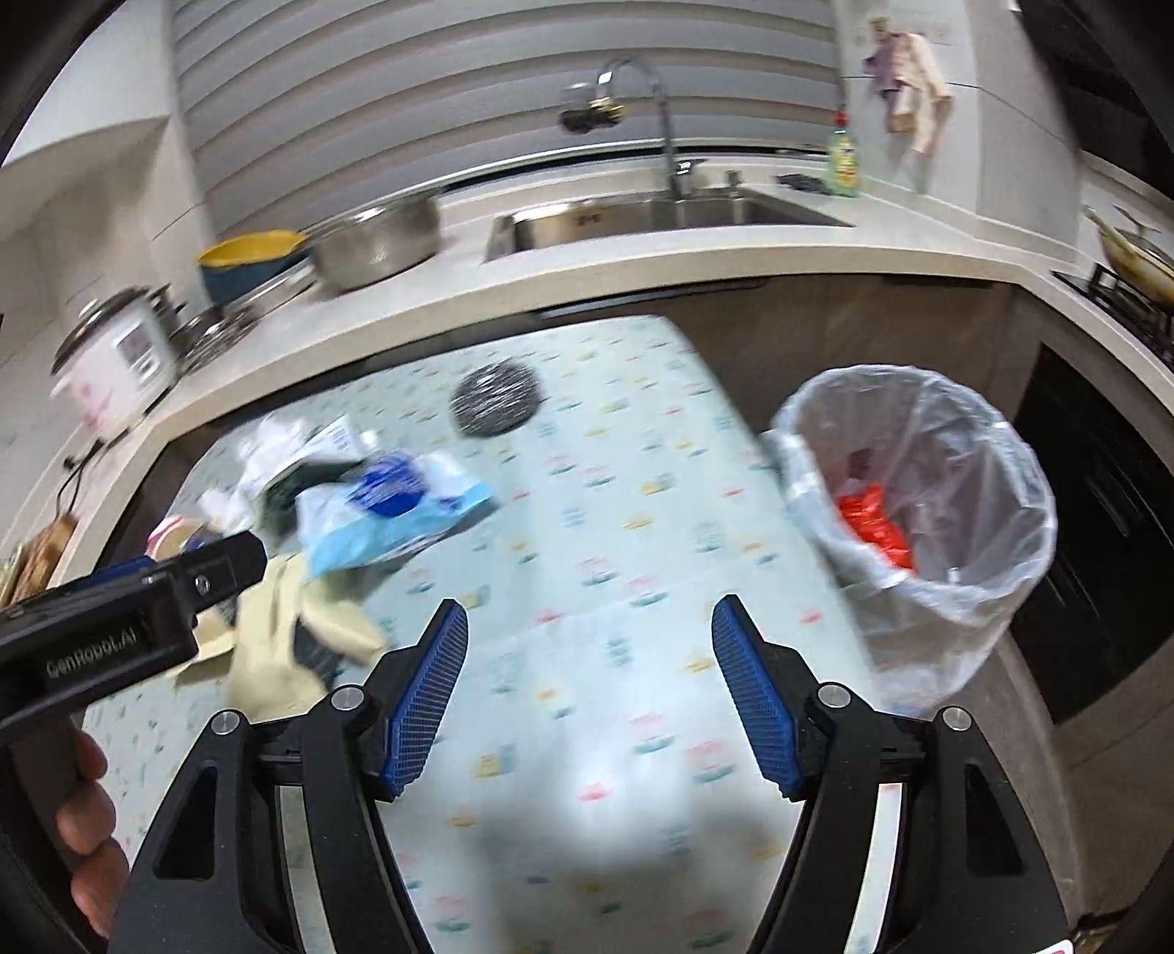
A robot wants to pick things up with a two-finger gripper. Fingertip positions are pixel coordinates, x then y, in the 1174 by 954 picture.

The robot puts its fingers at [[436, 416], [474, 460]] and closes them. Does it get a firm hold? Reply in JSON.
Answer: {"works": false, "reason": "slips"}

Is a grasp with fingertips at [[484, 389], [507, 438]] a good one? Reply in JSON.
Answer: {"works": true}

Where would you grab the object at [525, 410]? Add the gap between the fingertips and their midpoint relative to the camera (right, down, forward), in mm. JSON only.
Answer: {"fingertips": [[451, 426], [545, 390]], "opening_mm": 86, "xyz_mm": [-77, -72, 375]}

